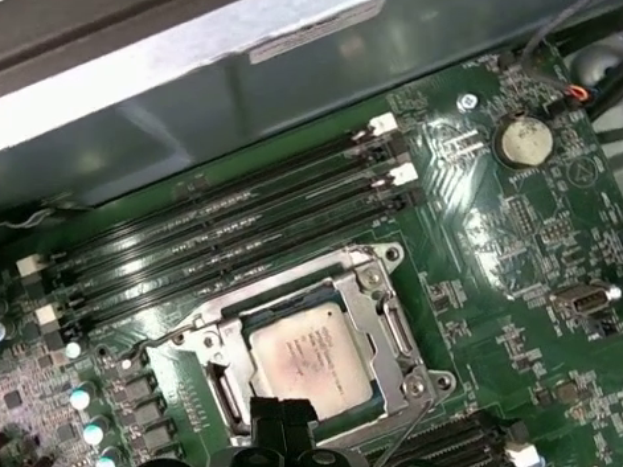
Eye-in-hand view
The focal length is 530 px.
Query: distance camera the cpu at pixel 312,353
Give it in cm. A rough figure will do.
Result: 21
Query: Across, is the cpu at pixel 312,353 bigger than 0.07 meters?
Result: nope
